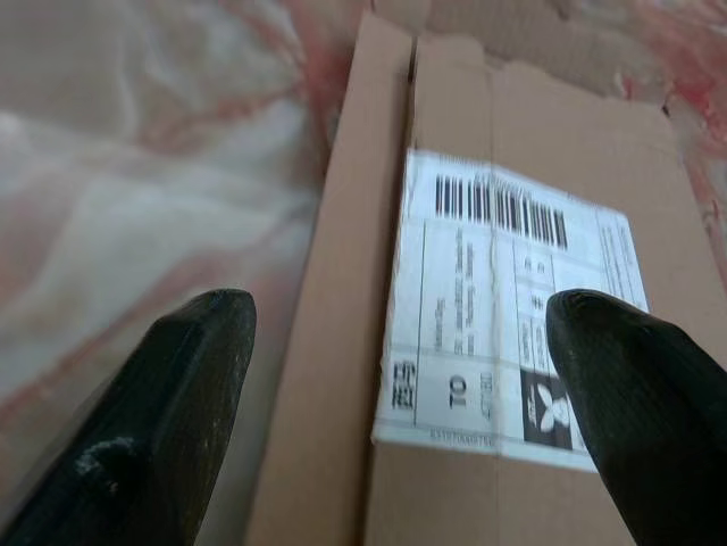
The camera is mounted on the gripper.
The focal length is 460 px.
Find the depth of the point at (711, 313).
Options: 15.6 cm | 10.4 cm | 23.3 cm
15.6 cm
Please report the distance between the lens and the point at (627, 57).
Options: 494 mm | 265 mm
265 mm
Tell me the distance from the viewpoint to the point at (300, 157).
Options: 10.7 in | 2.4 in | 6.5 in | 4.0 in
6.5 in
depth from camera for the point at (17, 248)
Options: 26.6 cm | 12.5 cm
12.5 cm
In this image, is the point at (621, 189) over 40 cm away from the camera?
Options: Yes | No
No
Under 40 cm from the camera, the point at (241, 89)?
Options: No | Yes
Yes
